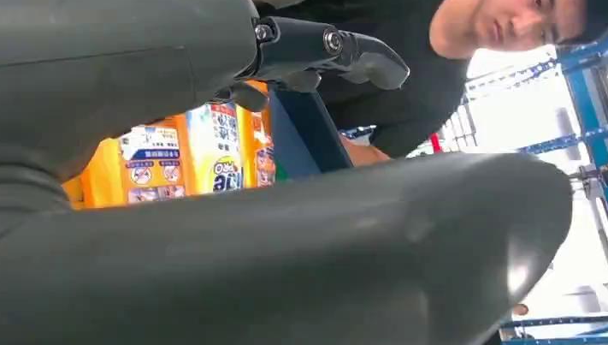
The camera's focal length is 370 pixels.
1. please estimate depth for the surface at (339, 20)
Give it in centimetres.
The surface at (339, 20) sits 73.8 cm from the camera.
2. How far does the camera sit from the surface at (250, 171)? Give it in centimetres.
The surface at (250, 171) is at a depth of 42.0 cm.
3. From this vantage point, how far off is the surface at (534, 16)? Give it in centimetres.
The depth of the surface at (534, 16) is 57.2 cm.
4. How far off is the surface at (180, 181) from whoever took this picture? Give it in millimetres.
Looking through the camera, the surface at (180, 181) is about 313 mm away.
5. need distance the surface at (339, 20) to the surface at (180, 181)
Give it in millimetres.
From the surface at (339, 20) to the surface at (180, 181) it is 557 mm.
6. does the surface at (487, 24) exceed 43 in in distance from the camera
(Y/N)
N
